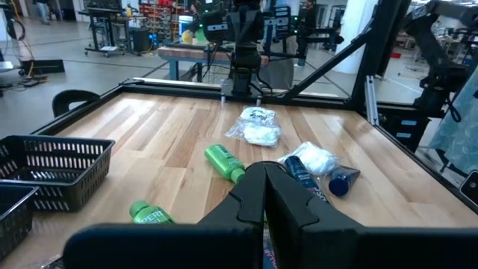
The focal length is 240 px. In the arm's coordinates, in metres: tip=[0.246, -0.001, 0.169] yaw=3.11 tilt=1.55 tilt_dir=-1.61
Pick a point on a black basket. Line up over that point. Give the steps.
Black basket: pixel (60, 164)
Where the gripper would land: below the image
Gap right in the image ≈ -0.277 m
Gap up in the image ≈ 0.234 m
Image right, in the arm's axes = (cos(yaw), sin(yaw)) = (cos(3.11), sin(3.11)) = (-1.000, 0.032)
Image up, in the arm's axes = (-sin(yaw), cos(yaw)) = (-0.032, -1.000)
Move = gap right × image right + gap up × image up = -0.277 × (-1.000, 0.032) + 0.234 × (-0.032, -1.000) = (0.270, -0.243) m
Target = tip + move = (0.246, -0.001) + (0.270, -0.243) = (0.516, -0.244) m
Length of the move = √(0.270² + (-0.243)²) = 0.363 m
Lined up to begin with (within 0.02 m)? 0.363 ≥ 0.02, so no
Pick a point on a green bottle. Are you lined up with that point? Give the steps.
Green bottle: pixel (229, 167)
Where the gripper would land: below the image
Gap right in the image ≈ -0.017 m
Gap up in the image ≈ 0.243 m
Image right, in the arm's axes = (cos(yaw), sin(yaw)) = (cos(3.11), sin(3.11)) = (-1.000, 0.032)
Image up, in the arm's axes = (-sin(yaw), cos(yaw)) = (-0.032, -1.000)
Move = gap right × image right + gap up × image up = -0.017 × (-1.000, 0.032) + 0.243 × (-0.032, -1.000) = (0.009, -0.244) m
Target = tip + move = (0.246, -0.001) + (0.009, -0.244) = (0.255, -0.245) m
Length of the move = √(0.009² + (-0.244)²) = 0.244 m
Lined up (within 0.02 m)? 0.244 ≥ 0.02, so no
